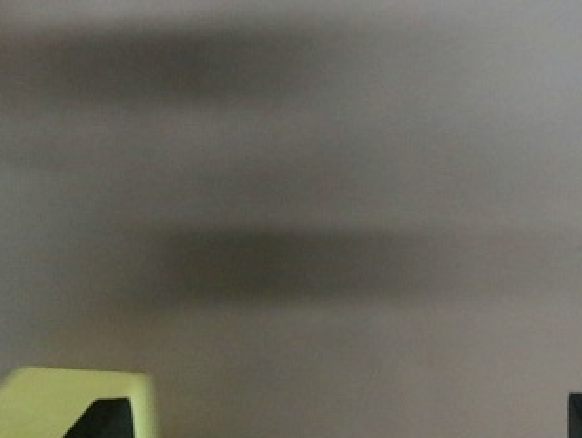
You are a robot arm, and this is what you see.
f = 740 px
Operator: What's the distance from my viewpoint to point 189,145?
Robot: approximately 31.1cm
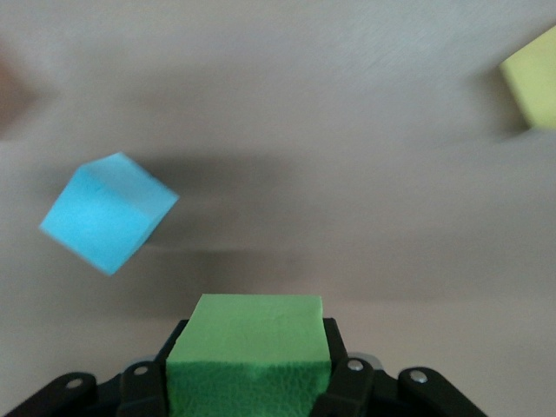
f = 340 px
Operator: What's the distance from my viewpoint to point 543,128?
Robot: approximately 26.0cm
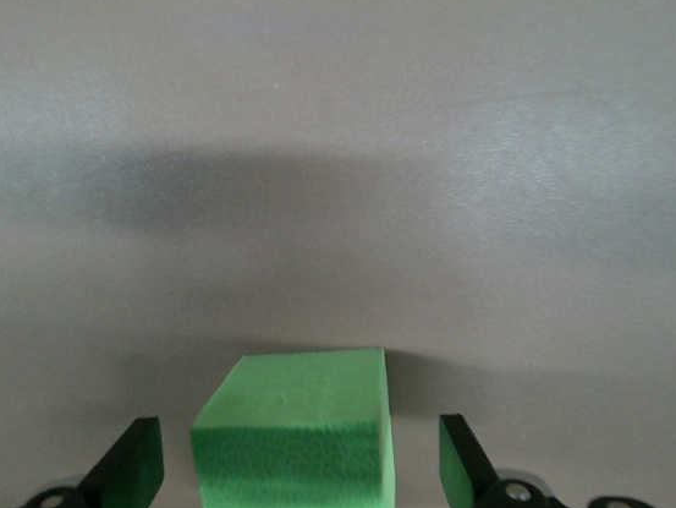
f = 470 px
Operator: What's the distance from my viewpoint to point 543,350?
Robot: approximately 19.3cm
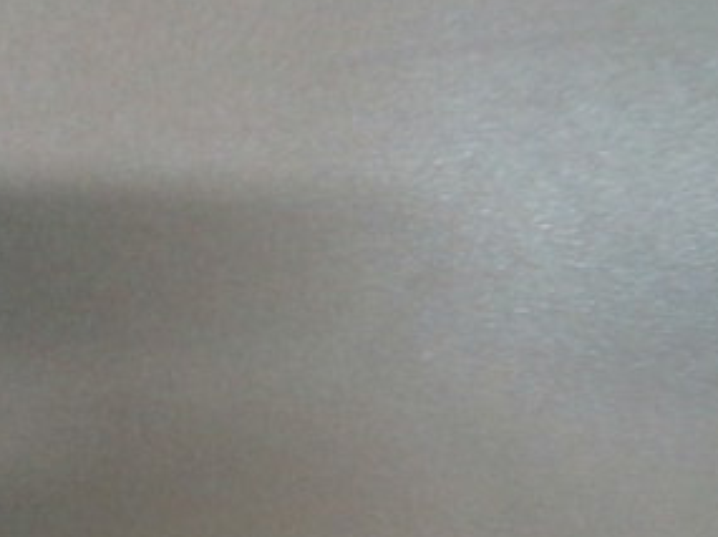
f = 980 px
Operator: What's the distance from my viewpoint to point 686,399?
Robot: approximately 18.2cm
